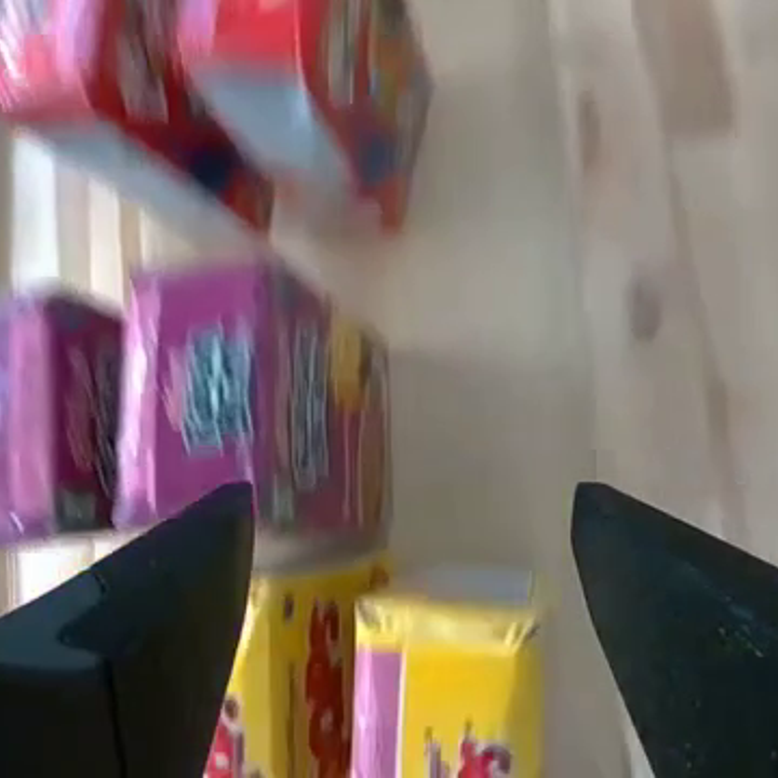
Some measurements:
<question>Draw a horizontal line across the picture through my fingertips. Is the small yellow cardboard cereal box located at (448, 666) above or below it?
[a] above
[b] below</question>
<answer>[b]</answer>
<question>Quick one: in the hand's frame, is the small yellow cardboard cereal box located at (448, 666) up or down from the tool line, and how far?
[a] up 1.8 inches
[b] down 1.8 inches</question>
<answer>[b]</answer>
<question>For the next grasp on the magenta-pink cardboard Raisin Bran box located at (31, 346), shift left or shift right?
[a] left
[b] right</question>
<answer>[a]</answer>
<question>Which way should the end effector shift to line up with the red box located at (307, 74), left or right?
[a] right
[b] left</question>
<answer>[b]</answer>
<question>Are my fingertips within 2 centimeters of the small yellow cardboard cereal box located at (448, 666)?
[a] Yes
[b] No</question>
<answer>[b]</answer>
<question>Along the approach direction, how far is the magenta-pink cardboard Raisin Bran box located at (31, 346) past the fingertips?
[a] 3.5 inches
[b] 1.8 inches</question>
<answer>[a]</answer>
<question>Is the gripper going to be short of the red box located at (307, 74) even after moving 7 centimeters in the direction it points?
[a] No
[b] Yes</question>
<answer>[b]</answer>
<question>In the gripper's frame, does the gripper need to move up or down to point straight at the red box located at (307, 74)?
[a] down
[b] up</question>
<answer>[b]</answer>
